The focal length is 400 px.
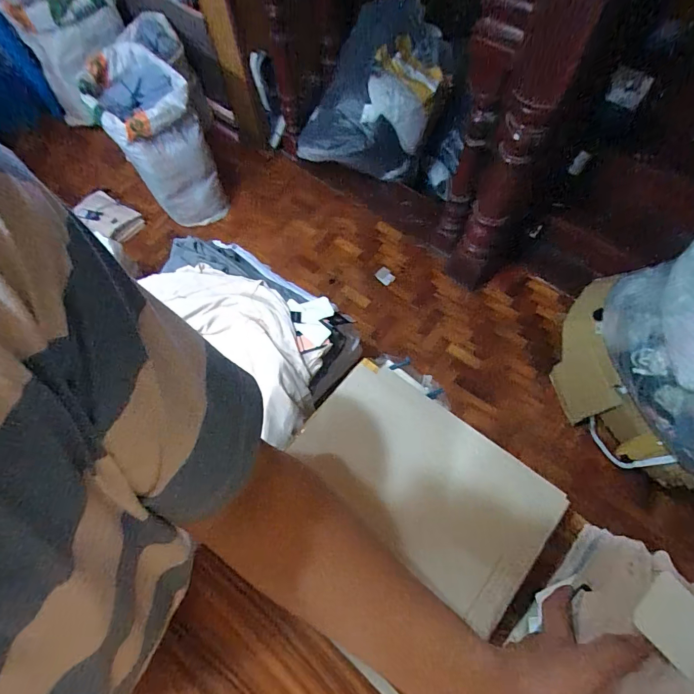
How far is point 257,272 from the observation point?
37.36 inches

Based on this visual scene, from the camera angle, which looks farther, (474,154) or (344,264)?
(344,264)

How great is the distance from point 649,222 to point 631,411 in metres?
0.726

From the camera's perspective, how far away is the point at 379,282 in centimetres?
163.4

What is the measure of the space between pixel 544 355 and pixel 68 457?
4.876 ft

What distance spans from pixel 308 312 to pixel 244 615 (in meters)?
0.583

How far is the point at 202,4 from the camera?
1.378 m

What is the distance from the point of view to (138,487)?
0.799ft

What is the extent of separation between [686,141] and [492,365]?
87.0cm

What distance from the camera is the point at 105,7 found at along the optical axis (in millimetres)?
1591

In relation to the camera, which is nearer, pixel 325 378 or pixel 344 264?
pixel 325 378

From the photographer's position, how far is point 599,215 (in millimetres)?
1427

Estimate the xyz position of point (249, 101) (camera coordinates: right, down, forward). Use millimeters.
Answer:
(-405, -1013, 1660)

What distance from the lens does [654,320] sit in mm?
1026

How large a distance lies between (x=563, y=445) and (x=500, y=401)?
24.0cm

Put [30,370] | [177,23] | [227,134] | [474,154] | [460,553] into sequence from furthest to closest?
1. [227,134]
2. [177,23]
3. [474,154]
4. [460,553]
5. [30,370]

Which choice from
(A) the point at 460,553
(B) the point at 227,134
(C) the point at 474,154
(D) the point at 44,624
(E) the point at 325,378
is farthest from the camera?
(B) the point at 227,134

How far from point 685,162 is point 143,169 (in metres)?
1.775

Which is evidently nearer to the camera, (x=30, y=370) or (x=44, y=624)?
(x=30, y=370)

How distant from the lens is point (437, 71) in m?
1.488

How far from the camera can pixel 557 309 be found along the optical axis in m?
1.555

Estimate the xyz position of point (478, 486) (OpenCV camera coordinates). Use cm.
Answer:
(14.7, 15.7, 45.1)

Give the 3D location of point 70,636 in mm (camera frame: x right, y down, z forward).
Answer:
(-147, 154, 214)
